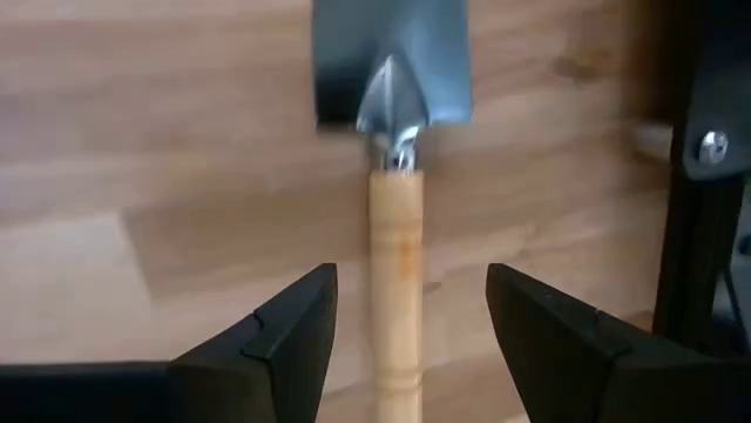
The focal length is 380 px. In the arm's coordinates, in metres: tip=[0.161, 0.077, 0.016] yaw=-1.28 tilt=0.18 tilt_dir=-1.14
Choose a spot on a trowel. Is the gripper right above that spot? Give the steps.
Trowel: pixel (390, 42)
Going straight down, the gripper lands at: (406, 252)
Offset right in the picture ≈ -0.004 m
Offset up in the picture ≈ 0.064 m
Picture right, in the arm's axes = (cos(yaw), sin(yaw)) = (cos(-1.28), sin(-1.28)) = (0.287, -0.958)
Picture up, in the arm's axes = (-sin(yaw), cos(yaw)) = (0.958, 0.287)
Move = offset right × picture right + offset up × picture up = -0.004 × (0.287, -0.958) + 0.064 × (0.958, 0.287) = (0.060, 0.022) m
Goal = tip + move = (0.161, 0.077) + (0.060, 0.022) = (0.221, 0.099) m
Distance to move = √(0.060² + 0.022²) = 0.064 m
Lined up (within 0.02 m)? 0.064 ≥ 0.02, so no
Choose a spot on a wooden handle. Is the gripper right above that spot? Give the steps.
Wooden handle: pixel (394, 187)
Going straight down, the gripper lands at: (406, 252)
Offset right in the picture ≈ -0.004 m
Offset up in the picture ≈ 0.021 m
Picture right, in the arm's axes = (cos(yaw), sin(yaw)) = (cos(-1.28), sin(-1.28)) = (0.287, -0.958)
Picture up, in the arm's axes = (-sin(yaw), cos(yaw)) = (0.958, 0.287)
Move = offset right × picture right + offset up × picture up = -0.004 × (0.287, -0.958) + 0.021 × (0.958, 0.287) = (0.019, 0.010) m
Goal = tip + move = (0.161, 0.077) + (0.019, 0.010) = (0.180, 0.087) m
Distance to move = √(0.019² + 0.010²) = 0.021 m
Lined up (within 0.02 m)? 0.021 ≥ 0.02, so no
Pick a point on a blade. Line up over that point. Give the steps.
Blade: pixel (392, 115)
Going straight down, the gripper lands at: (406, 252)
Offset right in the picture ≈ -0.004 m
Offset up in the picture ≈ 0.043 m
Picture right, in the arm's axes = (cos(yaw), sin(yaw)) = (cos(-1.28), sin(-1.28)) = (0.287, -0.958)
Picture up, in the arm's axes = (-sin(yaw), cos(yaw)) = (0.958, 0.287)
Move = offset right × picture right + offset up × picture up = -0.004 × (0.287, -0.958) + 0.043 × (0.958, 0.287) = (0.040, 0.016) m
Goal = tip + move = (0.161, 0.077) + (0.040, 0.016) = (0.201, 0.093) m
Distance to move = √(0.040² + 0.016²) = 0.043 m
Lined up to begin with (within 0.02 m)? 0.043 ≥ 0.02, so no
